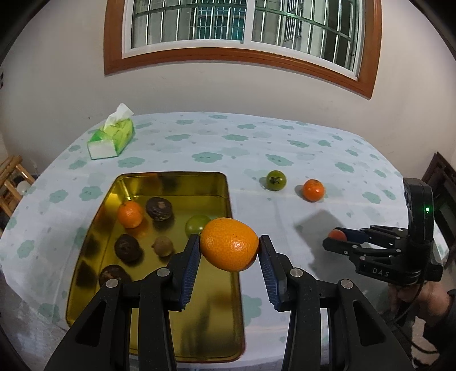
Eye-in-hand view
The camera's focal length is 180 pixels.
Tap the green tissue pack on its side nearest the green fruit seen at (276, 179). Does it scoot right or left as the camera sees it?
left
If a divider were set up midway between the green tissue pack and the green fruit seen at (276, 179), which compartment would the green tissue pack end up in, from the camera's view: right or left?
left
